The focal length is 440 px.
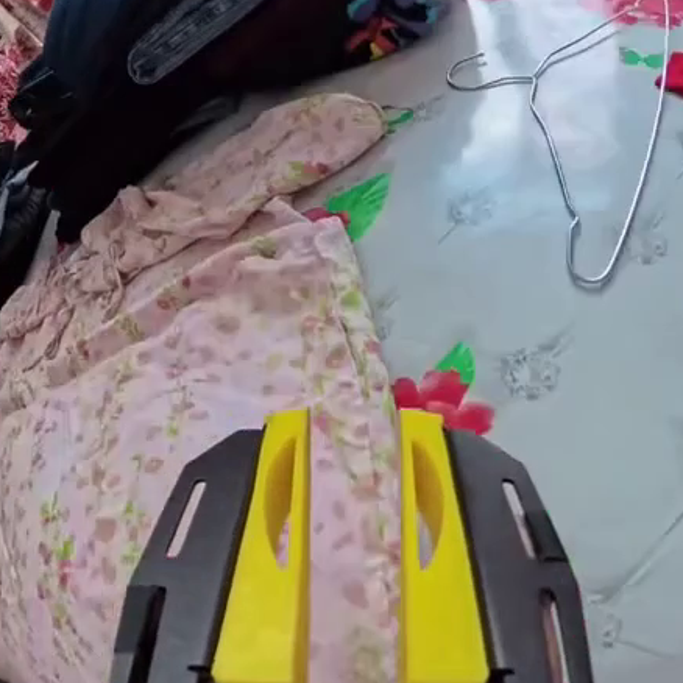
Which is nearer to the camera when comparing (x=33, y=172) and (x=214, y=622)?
(x=214, y=622)

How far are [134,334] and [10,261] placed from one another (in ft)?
1.873

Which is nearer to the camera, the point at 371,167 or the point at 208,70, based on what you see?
the point at 371,167

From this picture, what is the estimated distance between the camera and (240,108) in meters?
0.585

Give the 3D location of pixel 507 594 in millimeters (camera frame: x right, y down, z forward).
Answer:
(29, 42, 63)

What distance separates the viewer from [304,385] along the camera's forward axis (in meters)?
0.306

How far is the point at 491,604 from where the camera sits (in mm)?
62

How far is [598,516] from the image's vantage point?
0.651 feet

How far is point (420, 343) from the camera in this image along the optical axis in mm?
292

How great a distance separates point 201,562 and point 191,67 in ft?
2.041

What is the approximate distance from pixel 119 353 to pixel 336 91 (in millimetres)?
390

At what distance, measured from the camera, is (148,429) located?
0.368 meters

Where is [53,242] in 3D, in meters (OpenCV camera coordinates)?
(-0.564, -0.218, 0.759)

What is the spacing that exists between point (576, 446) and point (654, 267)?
13.1cm

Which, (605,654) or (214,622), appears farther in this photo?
(605,654)

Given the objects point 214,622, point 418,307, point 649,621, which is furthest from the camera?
point 418,307

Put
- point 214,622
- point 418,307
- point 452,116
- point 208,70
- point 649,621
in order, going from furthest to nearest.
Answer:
point 208,70 > point 452,116 > point 418,307 > point 649,621 > point 214,622

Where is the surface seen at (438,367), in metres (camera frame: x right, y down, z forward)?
(0.063, 0.015, 0.278)

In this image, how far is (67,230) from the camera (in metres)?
0.658

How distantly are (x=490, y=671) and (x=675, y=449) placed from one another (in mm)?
214

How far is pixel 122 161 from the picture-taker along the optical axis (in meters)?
0.606

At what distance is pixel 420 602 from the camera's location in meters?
0.063
